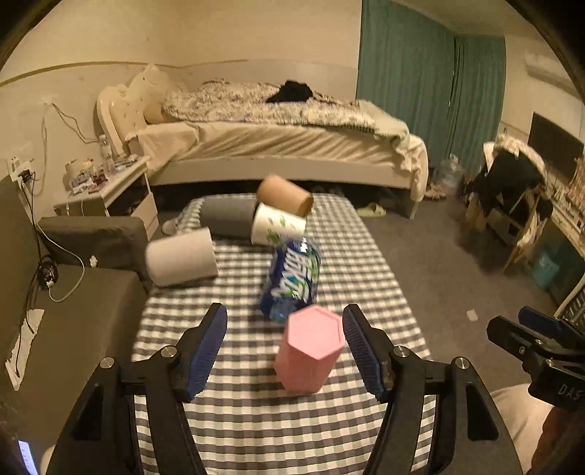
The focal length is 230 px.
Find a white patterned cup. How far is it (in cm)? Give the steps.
Position in the image: (278, 225)
Edges: (253, 222), (303, 235)
Size in pixels = √((303 - 253)² + (235 - 222)²) = 52 px
Physical size ≈ 8.3 cm
Depth = focal length × physical size / size in pixels = 230 × 8.3 / 52 = 36.7 cm
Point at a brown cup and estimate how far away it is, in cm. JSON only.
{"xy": [285, 196], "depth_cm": 40.1}
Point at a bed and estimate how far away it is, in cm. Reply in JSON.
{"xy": [278, 142], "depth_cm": 113.9}
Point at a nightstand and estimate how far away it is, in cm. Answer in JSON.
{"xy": [105, 190], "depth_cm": 69.0}
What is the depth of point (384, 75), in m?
1.987
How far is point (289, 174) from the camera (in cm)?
123.7
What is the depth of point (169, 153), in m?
1.097
